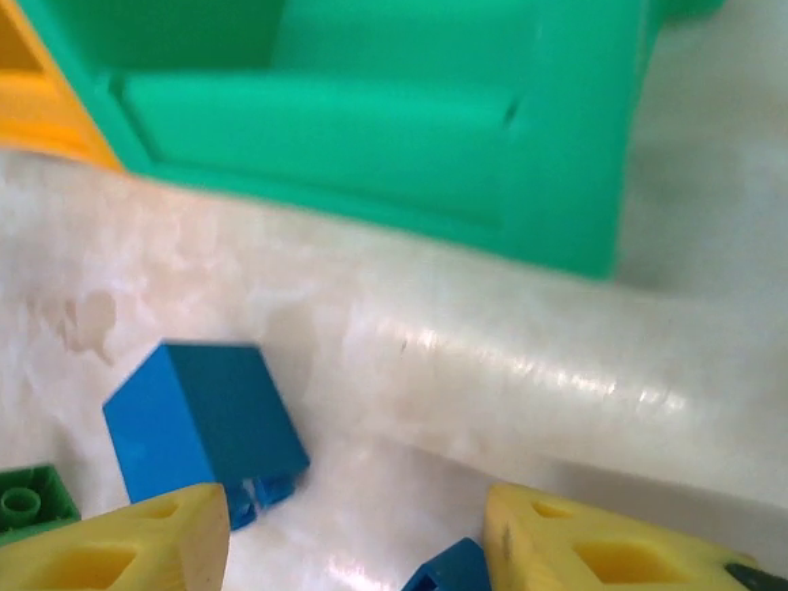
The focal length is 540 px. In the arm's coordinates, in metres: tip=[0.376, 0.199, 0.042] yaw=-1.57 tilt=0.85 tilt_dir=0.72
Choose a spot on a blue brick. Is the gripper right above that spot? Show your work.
Blue brick: at (205, 427)
Spot straight below the gripper: (440, 485)
Error right in the picture ≈ -0.043 m
Error up in the picture ≈ 0.012 m
Picture right, in the arm's axes = (cos(yaw), sin(yaw)) = (cos(-1.57), sin(-1.57)) = (0.001, -1.000)
Picture up, in the arm's axes = (-sin(yaw), cos(yaw)) = (1.000, 0.001)
Move = error right × picture right + error up × picture up = -0.043 × (0.001, -1.000) + 0.012 × (1.000, 0.001) = (0.012, 0.043) m
Target = tip + move = (0.376, 0.199) + (0.012, 0.043) = (0.388, 0.242) m
Distance to move = √(0.012² + 0.043²) = 0.045 m
Lined up (within 0.02 m)? 0.045 ≥ 0.02, so no
